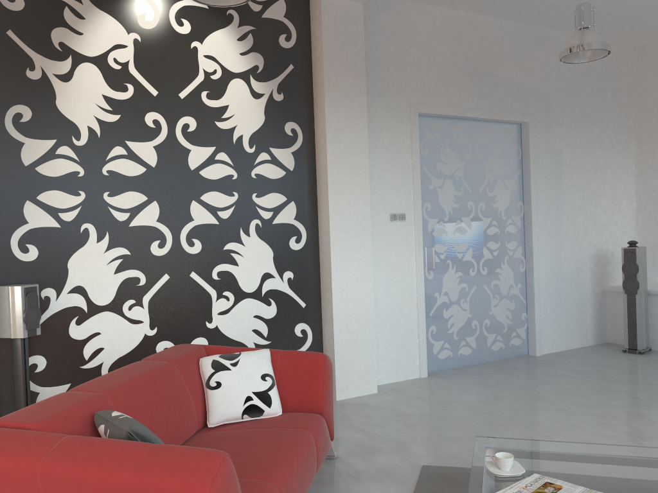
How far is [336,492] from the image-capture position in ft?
9.83

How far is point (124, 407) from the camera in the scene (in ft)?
7.95

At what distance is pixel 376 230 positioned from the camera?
5.09 meters

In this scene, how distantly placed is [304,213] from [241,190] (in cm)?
57

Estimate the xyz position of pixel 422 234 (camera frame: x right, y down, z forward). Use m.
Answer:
(0.87, -0.11, 5.31)

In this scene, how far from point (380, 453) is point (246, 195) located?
2.19 meters

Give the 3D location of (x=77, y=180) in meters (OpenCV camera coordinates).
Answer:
(-1.74, -0.45, 3.93)

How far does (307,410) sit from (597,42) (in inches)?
138

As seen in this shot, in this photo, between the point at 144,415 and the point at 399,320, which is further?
the point at 399,320

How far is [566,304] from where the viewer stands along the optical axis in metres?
6.26

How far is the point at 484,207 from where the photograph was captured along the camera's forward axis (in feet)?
19.1

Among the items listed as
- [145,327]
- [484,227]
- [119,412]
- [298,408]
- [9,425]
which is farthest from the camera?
[484,227]

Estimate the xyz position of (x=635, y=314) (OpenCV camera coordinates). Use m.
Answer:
(3.20, 0.71, 5.94)

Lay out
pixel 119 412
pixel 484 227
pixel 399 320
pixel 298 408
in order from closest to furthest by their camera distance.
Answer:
1. pixel 119 412
2. pixel 298 408
3. pixel 399 320
4. pixel 484 227

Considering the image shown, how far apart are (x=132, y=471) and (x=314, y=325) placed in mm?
3106

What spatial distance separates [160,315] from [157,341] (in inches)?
7.4

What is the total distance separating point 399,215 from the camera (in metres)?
5.19

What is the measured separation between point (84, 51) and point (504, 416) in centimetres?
393

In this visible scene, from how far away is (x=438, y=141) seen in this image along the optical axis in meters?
5.54

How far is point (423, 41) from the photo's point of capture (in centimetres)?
535

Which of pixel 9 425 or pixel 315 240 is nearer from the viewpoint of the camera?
pixel 9 425

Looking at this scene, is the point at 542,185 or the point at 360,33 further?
the point at 542,185

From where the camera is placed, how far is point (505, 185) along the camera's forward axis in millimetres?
5962
